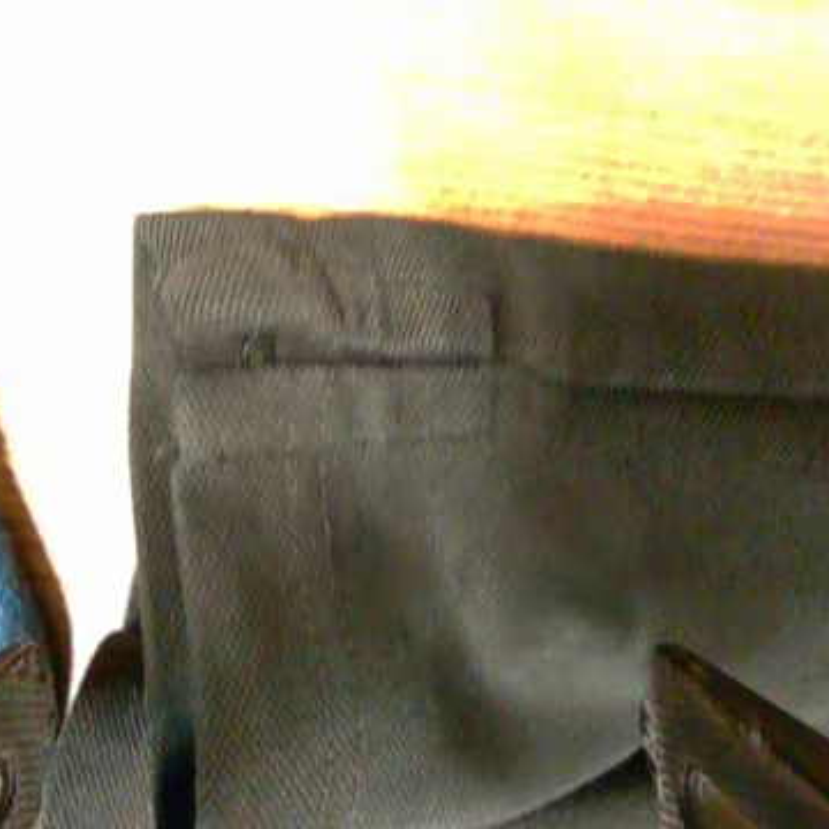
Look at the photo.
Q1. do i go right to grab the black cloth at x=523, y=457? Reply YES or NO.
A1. YES

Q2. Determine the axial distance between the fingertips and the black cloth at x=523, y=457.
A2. 1.6 centimeters

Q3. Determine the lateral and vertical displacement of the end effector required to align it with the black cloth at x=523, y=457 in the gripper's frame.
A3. right: 2.3 centimeters, then up: 2.4 centimeters

